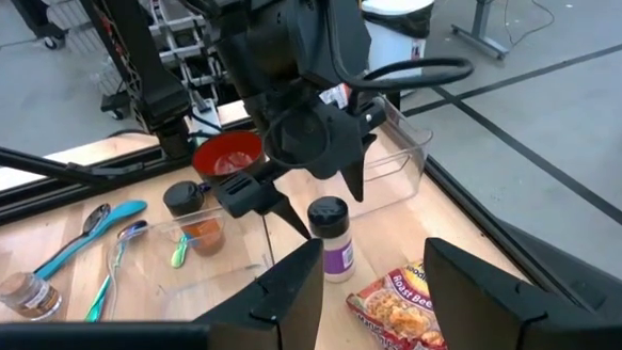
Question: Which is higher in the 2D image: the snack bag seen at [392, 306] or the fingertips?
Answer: the fingertips

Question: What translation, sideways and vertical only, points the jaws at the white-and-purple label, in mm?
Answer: left 15 millimeters and down 154 millimeters

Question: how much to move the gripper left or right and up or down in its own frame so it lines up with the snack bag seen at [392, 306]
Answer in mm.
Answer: right 42 millimeters and down 177 millimeters

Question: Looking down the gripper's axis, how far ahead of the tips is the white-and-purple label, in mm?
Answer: about 248 millimeters

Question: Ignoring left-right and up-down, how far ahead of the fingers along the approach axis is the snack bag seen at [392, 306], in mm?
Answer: about 192 millimeters

